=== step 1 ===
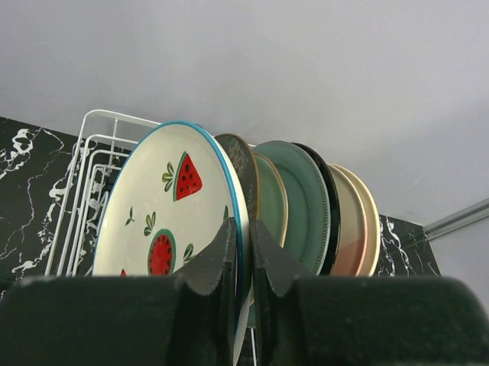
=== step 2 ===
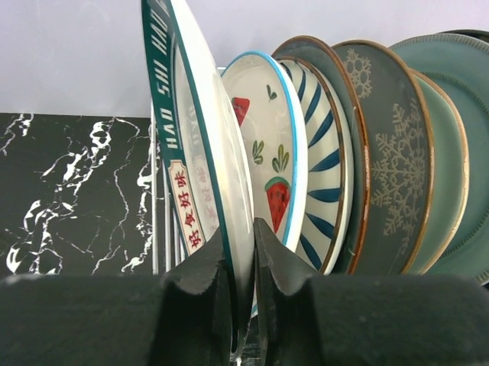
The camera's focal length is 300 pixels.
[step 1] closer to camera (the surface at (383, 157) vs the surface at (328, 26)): surface at (328, 26)
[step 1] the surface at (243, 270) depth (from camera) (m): 0.123
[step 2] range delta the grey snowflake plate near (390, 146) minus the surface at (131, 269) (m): -0.111
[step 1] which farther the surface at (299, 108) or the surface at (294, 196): surface at (299, 108)
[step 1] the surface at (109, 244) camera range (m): 0.231
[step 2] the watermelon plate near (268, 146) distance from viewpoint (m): 0.198
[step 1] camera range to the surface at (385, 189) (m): 0.592
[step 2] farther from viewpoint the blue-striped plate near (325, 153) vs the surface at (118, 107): surface at (118, 107)
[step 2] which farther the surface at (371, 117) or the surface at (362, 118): surface at (371, 117)
